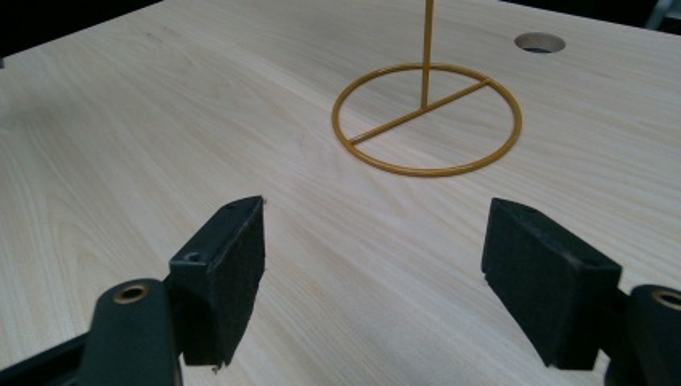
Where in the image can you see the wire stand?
[429, 121]

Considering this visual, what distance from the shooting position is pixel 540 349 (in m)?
0.08

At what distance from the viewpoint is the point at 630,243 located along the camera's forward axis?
203mm

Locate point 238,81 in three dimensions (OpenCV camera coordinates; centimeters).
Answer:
(-11.0, -12.1, 37.8)

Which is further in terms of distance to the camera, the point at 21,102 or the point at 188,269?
the point at 21,102

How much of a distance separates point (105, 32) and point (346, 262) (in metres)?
0.55

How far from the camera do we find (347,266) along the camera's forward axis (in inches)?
8.37

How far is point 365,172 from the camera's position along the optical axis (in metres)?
0.27

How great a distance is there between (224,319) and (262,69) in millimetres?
363

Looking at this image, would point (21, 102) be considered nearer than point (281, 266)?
No

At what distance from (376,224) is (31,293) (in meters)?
0.23

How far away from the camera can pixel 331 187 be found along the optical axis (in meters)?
0.26

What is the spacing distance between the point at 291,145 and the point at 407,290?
15.7 cm

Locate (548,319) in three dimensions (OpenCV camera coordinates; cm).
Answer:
(4.5, 2.7, 7.5)

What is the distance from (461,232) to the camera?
22.0cm

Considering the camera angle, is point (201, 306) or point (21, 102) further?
point (21, 102)

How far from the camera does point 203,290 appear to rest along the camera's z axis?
0.07m

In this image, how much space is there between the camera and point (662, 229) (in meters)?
0.21
